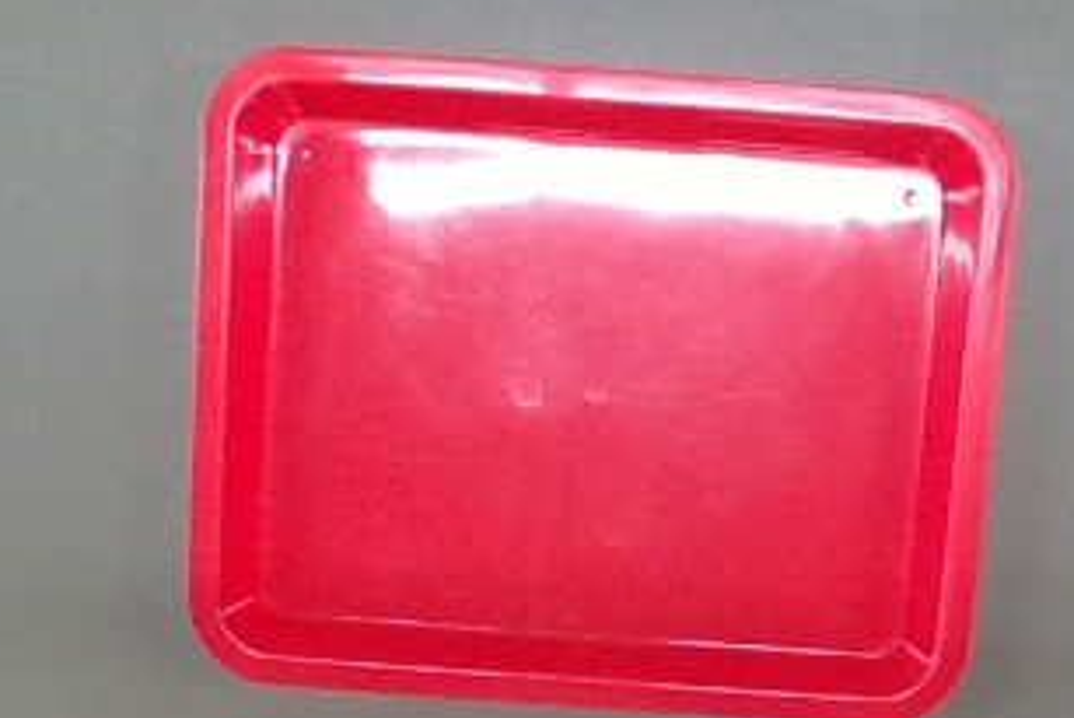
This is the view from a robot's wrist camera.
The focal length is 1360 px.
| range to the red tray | 59 centimeters |
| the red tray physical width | 33 centimeters |
